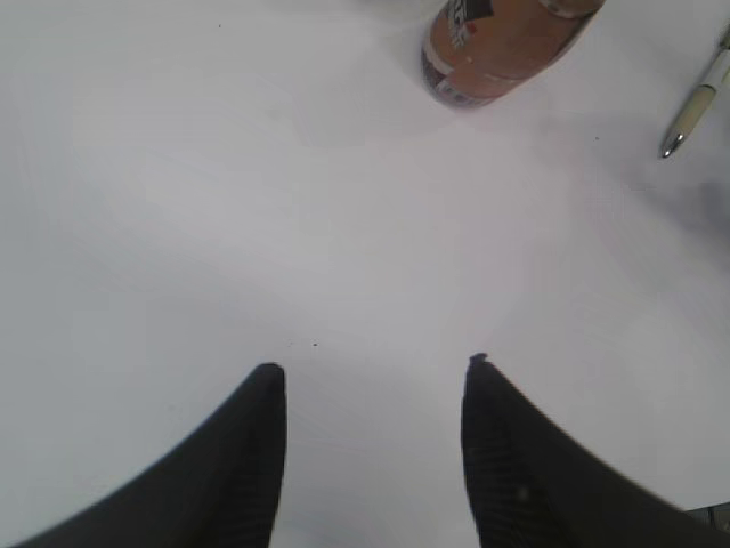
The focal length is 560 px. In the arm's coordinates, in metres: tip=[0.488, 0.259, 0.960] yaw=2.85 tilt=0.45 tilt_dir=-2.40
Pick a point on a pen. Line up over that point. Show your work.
Pen: at (719, 74)
Spot straight below the gripper: (288, 317)
Error right in the picture ≈ 0.274 m
Error up in the picture ≈ 0.151 m
Picture right, in the arm's axes = (cos(yaw), sin(yaw)) = (cos(2.85), sin(2.85)) = (-0.958, 0.287)
Picture up, in the arm's axes = (-sin(yaw), cos(yaw)) = (-0.287, -0.958)
Move = error right * picture right + error up * picture up = 0.274 * (-0.958, 0.287) + 0.151 * (-0.287, -0.958) = (-0.306, -0.066) m
New position = tip + move = (0.488, 0.259) + (-0.306, -0.066) = (0.182, 0.193) m
Distance to move = sqrt((-0.306)^2 + (-0.066)^2) = 0.313 m
Lined up before moving (within 0.02 m)? 0.313 >= 0.02, so no
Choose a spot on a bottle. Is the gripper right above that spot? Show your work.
Bottle: at (485, 46)
Spot straight below the gripper: (288, 317)
Error right in the picture ≈ 0.081 m
Error up in the picture ≈ 0.128 m
Picture right, in the arm's axes = (cos(yaw), sin(yaw)) = (cos(2.85), sin(2.85)) = (-0.958, 0.287)
Picture up, in the arm's axes = (-sin(yaw), cos(yaw)) = (-0.287, -0.958)
Move = error right * picture right + error up * picture up = 0.081 * (-0.958, 0.287) + 0.128 * (-0.287, -0.958) = (-0.114, -0.099) m
New position = tip + move = (0.488, 0.259) + (-0.114, -0.099) = (0.374, 0.160) m
Distance to move = sqrt((-0.114)^2 + (-0.099)^2) = 0.151 m
Lined up (within 0.02 m)? 0.151 >= 0.02, so no
